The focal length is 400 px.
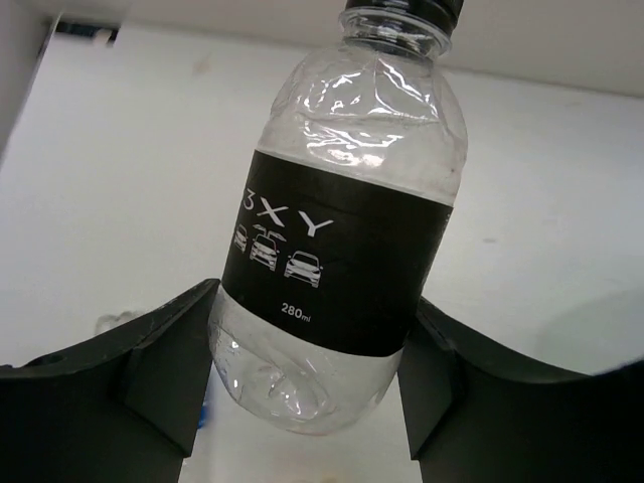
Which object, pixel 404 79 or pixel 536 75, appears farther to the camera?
pixel 536 75

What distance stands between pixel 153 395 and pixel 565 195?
0.531 meters

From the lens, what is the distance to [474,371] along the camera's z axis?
0.220 ft

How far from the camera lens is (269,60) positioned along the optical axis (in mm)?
573

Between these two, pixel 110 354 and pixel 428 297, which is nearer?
pixel 110 354

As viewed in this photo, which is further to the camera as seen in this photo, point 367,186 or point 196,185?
point 196,185

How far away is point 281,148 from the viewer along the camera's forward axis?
0.097 m

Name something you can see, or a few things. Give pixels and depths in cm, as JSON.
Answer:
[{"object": "dark-label bottle", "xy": [337, 242], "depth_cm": 9.2}]

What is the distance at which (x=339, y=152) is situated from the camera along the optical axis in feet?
0.302

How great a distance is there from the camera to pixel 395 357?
0.361 ft

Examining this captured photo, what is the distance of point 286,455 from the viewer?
18.61 inches

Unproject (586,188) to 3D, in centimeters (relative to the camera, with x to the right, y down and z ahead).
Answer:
(32.7, -7.3, 48.3)

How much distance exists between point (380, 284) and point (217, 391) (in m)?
0.461

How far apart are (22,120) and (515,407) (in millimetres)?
784

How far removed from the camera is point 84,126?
597 millimetres

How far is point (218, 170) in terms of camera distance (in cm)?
55.4

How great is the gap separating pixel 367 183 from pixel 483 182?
1.514 ft

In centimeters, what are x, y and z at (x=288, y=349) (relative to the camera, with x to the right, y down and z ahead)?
(-0.9, 2.6, 10.0)
